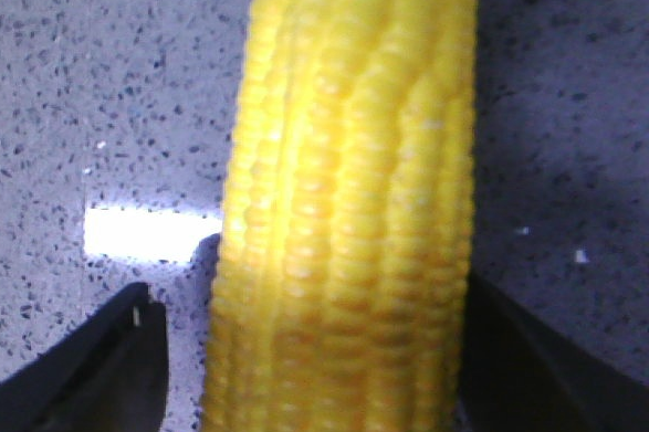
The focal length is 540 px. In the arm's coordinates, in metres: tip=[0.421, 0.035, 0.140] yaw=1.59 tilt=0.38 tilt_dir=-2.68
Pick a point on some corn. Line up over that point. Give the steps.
Corn: at (333, 347)
Where the gripper would land: (305, 318)
Offset right in the image ≈ 0.008 m
Offset up in the image ≈ 0.002 m
Image right, in the arm's axes = (cos(yaw), sin(yaw)) = (cos(1.59), sin(1.59)) = (-0.019, 1.000)
Image up, in the arm's axes = (-sin(yaw), cos(yaw)) = (-1.000, -0.019)
Move = offset right × image right + offset up × image up = 0.008 × (-0.019, 1.000) + 0.002 × (-1.000, -0.019) = (-0.002, 0.008) m
Target = tip + move = (0.421, 0.035) + (-0.002, 0.008) = (0.419, 0.043) m
Length of the move = √((-0.002)² + 0.008²) = 0.008 m
Lined up already (within 0.02 m)? 0.008 < 0.02, so yes
